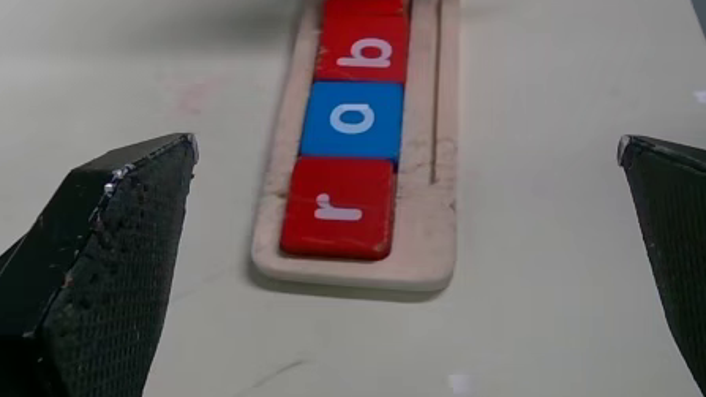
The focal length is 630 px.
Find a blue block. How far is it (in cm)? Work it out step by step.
Pixel: (354, 117)
Edges: (305, 117), (401, 122)
Apparent span = √((401 - 305)² + (122 - 117)²) = 96 px
True span ≈ 3.1 cm
Distance from the camera = focal length · true span / apparent span = 630 · 3.1 / 96 = 20.3 cm
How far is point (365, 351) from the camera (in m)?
0.166
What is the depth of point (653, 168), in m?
0.092
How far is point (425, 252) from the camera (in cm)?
17.8
